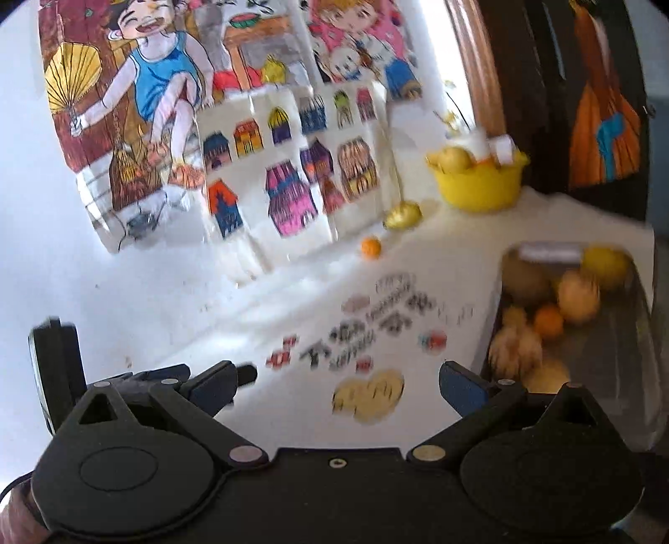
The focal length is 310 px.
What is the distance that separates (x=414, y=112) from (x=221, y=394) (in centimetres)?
63.3

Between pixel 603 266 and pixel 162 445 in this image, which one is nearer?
pixel 162 445

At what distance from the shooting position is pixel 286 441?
260 mm

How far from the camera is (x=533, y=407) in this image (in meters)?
0.073

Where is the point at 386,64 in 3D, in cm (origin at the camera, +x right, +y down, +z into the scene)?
(9.3, -43.1, 48.1)

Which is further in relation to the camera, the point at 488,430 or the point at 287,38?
the point at 287,38

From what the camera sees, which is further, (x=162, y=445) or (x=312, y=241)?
(x=312, y=241)

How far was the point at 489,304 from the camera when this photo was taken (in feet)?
1.120

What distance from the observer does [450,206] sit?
0.601 meters

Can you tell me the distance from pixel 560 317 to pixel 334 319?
27.1 centimetres

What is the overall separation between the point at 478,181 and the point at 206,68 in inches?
18.35

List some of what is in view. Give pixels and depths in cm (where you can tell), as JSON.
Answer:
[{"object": "small orange", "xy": [371, 247], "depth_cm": 49.8}, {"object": "orange-and-blue cloth", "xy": [606, 126]}, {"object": "dark tray", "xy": [498, 318], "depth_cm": 30.5}, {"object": "yellow bowl", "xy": [481, 184], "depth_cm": 48.4}, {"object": "blurred striped yellow fruit", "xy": [403, 215], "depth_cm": 54.0}]

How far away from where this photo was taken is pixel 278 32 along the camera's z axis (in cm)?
35.2

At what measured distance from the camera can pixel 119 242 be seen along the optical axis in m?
0.330

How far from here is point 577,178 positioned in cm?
71.6

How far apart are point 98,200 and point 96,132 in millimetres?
87

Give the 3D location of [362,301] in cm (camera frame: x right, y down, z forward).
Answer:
(3.3, 1.6, 41.9)

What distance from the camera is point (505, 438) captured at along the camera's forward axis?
0.184ft
